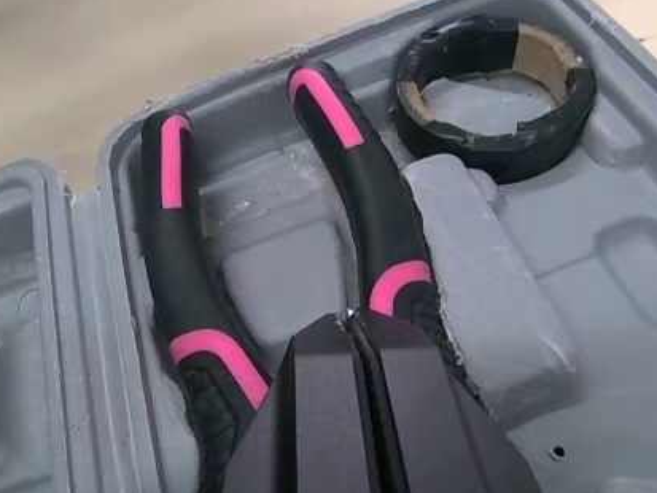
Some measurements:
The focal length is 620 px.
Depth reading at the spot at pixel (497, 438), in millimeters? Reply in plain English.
It's about 67 mm away.

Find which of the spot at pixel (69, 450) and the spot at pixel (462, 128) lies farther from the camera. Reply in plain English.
I'd go with the spot at pixel (462, 128).

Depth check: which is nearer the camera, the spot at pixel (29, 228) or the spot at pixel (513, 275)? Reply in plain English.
The spot at pixel (513, 275) is closer.

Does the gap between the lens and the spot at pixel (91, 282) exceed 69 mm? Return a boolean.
true

